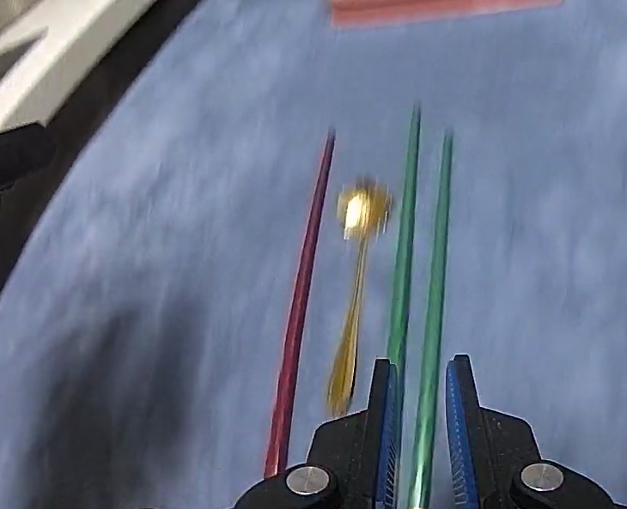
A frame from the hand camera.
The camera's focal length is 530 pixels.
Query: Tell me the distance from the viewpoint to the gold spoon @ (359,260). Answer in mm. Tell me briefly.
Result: Roughly 263 millimeters from the viewpoint.
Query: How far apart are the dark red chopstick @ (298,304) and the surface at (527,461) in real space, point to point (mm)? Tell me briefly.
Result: 183 millimeters or so.
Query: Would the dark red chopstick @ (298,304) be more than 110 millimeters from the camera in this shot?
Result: yes
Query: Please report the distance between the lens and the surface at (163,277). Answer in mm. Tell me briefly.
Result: Estimated at 313 millimeters.
